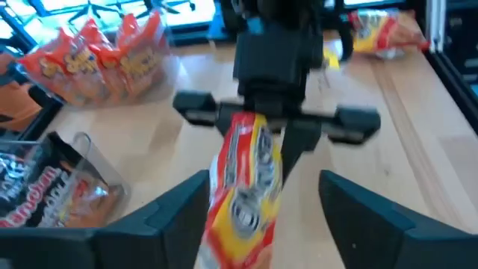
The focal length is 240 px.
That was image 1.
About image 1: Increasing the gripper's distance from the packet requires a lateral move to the right.
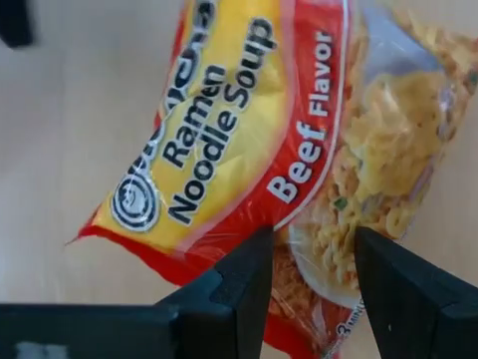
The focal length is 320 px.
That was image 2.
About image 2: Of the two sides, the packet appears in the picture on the right.
